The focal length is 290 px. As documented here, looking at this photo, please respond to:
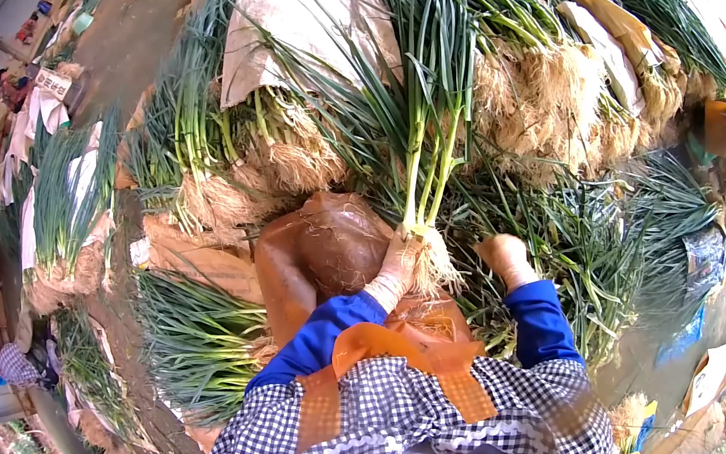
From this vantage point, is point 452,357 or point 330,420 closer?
point 330,420

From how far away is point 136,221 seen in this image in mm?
1062

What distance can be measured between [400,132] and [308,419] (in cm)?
50.1

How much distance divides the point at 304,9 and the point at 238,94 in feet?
0.776

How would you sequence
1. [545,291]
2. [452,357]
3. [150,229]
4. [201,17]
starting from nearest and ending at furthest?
[452,357]
[545,291]
[201,17]
[150,229]

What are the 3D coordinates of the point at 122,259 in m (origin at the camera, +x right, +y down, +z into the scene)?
(-1.231, 0.175, 1.078)

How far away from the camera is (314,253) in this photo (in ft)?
1.758

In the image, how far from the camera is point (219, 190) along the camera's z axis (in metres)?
0.554

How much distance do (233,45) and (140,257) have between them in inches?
42.39

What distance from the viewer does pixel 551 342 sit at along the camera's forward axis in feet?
1.218

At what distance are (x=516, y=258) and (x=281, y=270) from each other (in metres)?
0.466

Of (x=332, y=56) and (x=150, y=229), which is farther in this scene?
(x=150, y=229)

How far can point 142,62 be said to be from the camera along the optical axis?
1.759m

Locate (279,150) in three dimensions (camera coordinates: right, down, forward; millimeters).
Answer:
(-153, -138, 498)

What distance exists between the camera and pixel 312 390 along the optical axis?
0.917 feet

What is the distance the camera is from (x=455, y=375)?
0.284 m

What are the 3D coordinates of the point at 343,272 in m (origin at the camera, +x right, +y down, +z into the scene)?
(-0.036, 0.082, 0.516)

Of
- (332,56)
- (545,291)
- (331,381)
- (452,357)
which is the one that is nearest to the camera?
(331,381)

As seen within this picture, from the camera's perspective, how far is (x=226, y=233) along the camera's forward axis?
741 mm

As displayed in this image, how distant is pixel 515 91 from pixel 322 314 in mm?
560

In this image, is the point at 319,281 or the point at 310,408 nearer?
the point at 310,408

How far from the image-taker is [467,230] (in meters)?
0.733

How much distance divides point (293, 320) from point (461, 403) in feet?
1.264
